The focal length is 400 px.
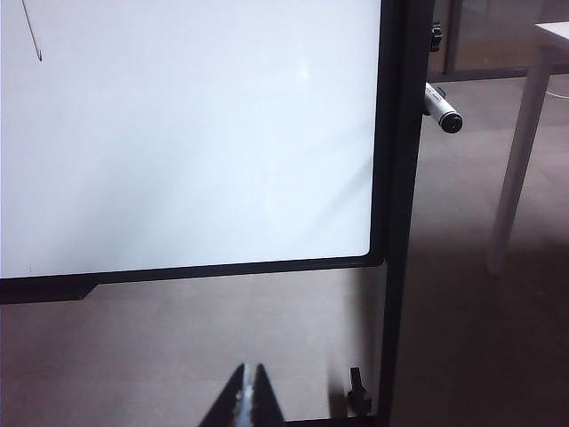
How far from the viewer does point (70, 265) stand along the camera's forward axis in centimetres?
45.1

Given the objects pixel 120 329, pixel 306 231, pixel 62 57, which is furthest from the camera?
pixel 120 329

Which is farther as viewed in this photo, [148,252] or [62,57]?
[148,252]

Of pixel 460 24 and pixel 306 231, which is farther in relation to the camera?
pixel 460 24

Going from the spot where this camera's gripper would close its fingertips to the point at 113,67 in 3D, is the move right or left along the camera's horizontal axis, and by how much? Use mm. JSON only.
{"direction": "left", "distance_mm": 137}

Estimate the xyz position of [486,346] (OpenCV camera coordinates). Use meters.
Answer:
(0.564, 0.384, 1.162)

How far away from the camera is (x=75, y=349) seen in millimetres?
1280

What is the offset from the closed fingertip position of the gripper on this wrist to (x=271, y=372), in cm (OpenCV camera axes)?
(-4.2, 41.7, 105.5)

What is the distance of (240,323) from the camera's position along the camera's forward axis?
131.0 cm

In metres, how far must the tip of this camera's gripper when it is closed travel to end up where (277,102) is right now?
0.294

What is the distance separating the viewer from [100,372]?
119.9 centimetres

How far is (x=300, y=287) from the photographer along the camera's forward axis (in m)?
1.419

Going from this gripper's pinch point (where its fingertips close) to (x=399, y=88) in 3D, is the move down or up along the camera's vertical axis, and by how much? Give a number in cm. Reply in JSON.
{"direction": "up", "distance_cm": 14.1}

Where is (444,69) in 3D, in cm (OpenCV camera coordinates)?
(112.5, -103.1, 294.2)

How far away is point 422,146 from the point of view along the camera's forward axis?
7.179 ft

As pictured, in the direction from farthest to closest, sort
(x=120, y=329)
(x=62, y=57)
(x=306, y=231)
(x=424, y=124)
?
(x=424, y=124) > (x=120, y=329) > (x=306, y=231) > (x=62, y=57)

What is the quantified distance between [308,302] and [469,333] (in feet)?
1.628

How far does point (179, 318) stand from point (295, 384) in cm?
46.7

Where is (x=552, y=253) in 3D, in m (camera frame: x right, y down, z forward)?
(0.944, 0.146, 1.459)

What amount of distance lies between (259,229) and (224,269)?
0.066 meters

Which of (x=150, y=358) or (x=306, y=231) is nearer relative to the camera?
(x=306, y=231)

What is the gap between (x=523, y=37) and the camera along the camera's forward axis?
280.9 cm

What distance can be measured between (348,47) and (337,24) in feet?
0.066

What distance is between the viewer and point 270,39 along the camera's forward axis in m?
0.328

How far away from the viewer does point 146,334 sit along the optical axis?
1.306 metres

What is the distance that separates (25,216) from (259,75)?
0.927 feet

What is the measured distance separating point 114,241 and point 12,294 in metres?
0.136
